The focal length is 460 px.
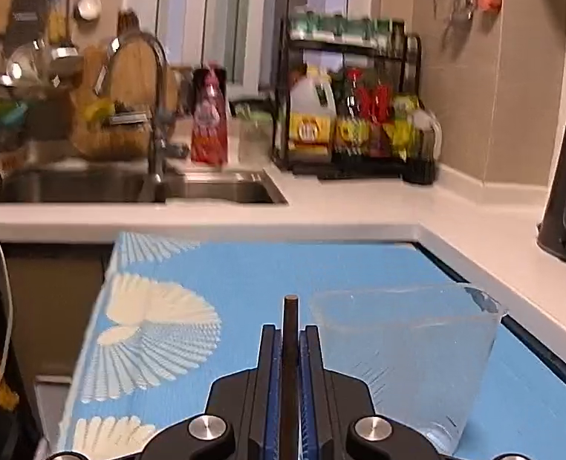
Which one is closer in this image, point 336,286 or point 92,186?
point 336,286

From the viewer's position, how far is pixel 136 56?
3.489ft

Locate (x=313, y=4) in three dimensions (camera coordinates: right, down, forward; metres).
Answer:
(0.095, -0.706, 1.311)

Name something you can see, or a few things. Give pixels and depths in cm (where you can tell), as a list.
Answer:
- blue shell-patterned mat (157, 335): 50.8 cm
- clear plastic container (410, 357)

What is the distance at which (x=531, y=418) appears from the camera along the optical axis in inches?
15.53

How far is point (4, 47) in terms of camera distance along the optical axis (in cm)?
105.8

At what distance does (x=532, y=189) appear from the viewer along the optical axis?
39.62 inches

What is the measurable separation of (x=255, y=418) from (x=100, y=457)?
32.7 centimetres

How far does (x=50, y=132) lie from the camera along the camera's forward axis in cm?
116.2

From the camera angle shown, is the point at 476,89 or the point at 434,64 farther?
the point at 434,64

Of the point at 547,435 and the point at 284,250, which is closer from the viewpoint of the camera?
the point at 547,435

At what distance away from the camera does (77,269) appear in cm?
75.1

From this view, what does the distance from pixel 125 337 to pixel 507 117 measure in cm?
90.7

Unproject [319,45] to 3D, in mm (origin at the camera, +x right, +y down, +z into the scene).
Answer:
(97, -489, 1144)

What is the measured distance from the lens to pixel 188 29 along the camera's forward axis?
127.3cm

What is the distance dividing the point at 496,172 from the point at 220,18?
3.007 feet

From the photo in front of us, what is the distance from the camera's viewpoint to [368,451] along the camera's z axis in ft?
0.223

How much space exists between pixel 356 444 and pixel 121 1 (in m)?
1.337
